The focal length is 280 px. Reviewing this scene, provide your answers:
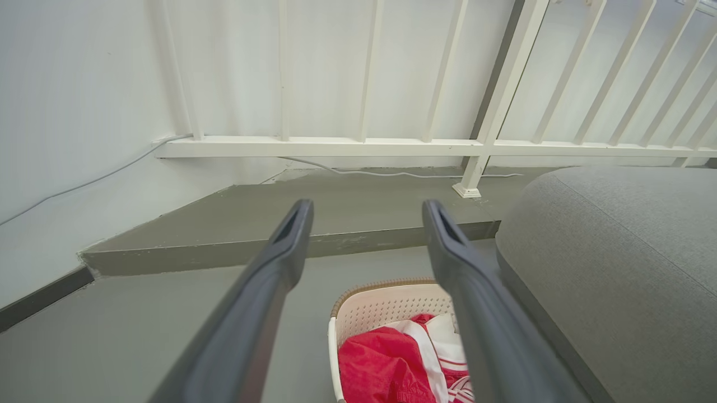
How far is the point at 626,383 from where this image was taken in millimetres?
379

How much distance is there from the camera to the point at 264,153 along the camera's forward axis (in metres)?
0.67

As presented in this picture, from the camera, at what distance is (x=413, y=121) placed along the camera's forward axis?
1042mm

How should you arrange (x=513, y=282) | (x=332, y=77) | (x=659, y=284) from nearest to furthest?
(x=659, y=284), (x=513, y=282), (x=332, y=77)

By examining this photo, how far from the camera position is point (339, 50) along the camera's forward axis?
2.745 feet

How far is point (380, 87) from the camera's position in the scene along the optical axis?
0.93 meters

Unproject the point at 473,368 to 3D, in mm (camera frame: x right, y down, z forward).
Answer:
(27, 41, 63)

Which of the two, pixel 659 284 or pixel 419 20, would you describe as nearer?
pixel 659 284

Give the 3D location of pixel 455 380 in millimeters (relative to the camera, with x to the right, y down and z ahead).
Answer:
(169, 323, 462)

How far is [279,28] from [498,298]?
0.63m

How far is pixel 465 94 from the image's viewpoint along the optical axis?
1028mm

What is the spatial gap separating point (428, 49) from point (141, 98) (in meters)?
0.82

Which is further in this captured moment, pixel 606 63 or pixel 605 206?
pixel 606 63

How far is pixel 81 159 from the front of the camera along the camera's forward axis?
1.591 ft

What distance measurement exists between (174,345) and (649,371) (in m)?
0.77

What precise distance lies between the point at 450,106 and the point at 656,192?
0.68 m

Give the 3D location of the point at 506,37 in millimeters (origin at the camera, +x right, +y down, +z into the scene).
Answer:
(520, -546, 933)

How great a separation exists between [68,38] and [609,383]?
1.02m

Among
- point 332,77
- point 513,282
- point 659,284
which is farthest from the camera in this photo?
point 332,77

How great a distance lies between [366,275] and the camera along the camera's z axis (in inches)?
27.07

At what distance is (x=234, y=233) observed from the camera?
0.66 m

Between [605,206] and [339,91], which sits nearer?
[605,206]

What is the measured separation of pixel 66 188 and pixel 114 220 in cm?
12.1
